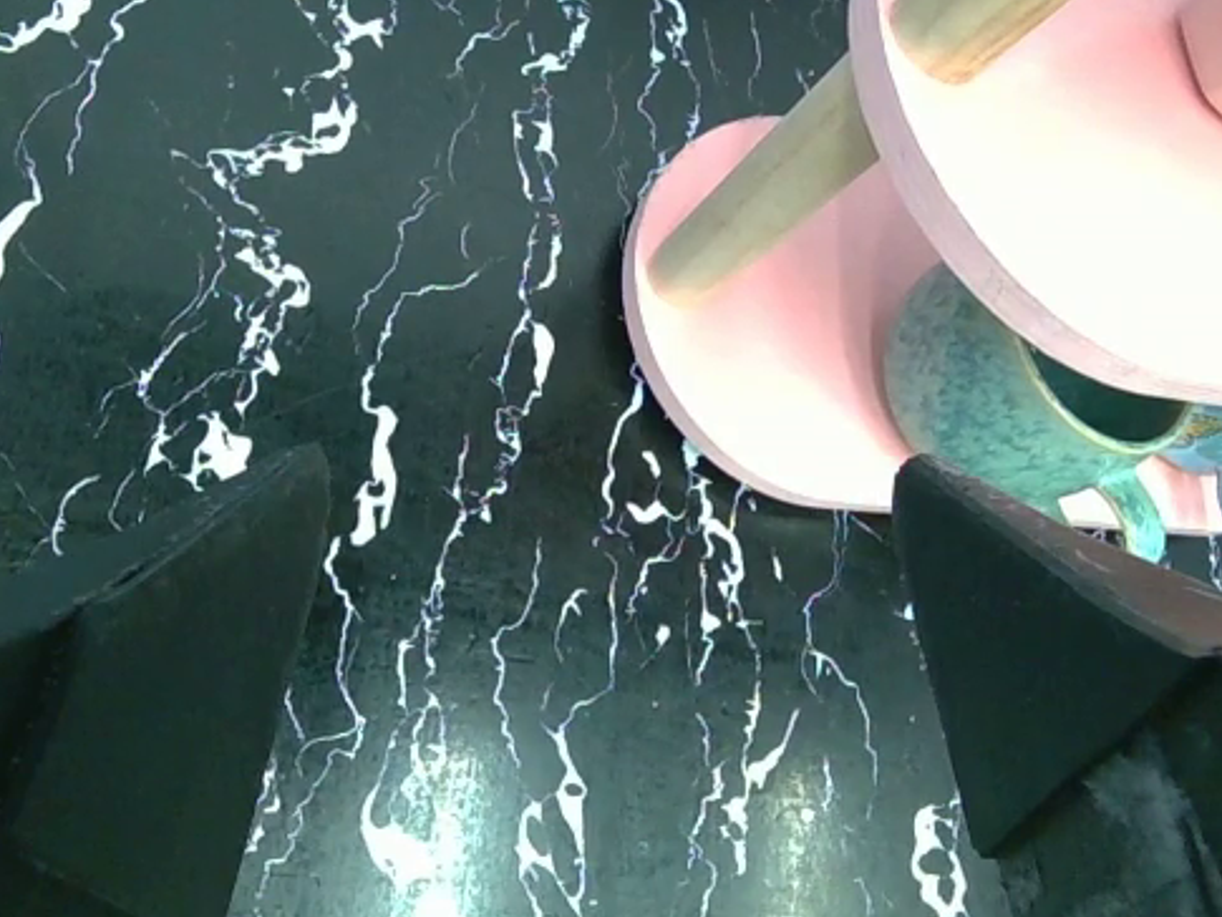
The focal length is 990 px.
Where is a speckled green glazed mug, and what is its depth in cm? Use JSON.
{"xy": [978, 399], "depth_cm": 36.3}
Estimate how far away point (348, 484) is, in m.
0.36
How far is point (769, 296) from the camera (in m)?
0.42
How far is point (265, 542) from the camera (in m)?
0.12
